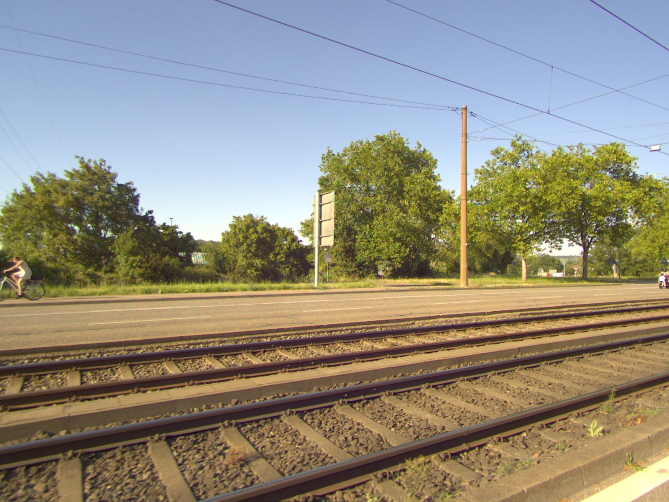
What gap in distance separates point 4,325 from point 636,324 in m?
14.8

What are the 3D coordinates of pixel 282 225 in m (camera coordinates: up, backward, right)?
(3.28, -54.44, -7.00)

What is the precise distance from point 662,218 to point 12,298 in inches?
2916

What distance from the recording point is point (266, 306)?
1334 centimetres

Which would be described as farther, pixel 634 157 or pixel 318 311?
pixel 634 157

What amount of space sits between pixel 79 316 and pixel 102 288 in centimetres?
909

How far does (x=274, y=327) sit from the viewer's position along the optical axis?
342 inches

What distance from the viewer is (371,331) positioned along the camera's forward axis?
8993mm

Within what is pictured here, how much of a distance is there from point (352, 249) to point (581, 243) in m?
23.8

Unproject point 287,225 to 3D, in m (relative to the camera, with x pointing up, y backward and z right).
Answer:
(3.23, -54.07, -6.28)

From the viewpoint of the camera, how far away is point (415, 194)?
42.3 m

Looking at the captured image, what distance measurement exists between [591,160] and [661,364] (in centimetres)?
4122

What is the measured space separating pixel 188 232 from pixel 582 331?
30314 mm

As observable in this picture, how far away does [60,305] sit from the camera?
43.6 feet

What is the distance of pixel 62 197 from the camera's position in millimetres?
23721

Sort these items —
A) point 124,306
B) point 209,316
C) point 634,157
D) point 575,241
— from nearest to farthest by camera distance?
point 209,316, point 124,306, point 634,157, point 575,241

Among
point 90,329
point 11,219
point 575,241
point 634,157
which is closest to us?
point 90,329

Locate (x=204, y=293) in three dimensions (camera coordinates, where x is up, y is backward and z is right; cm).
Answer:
(-180, -1782, -575)

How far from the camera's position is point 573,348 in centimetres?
765

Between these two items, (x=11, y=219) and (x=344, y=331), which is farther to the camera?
(x=11, y=219)

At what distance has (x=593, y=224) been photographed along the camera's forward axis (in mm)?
44723

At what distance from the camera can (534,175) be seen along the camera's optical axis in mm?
36996
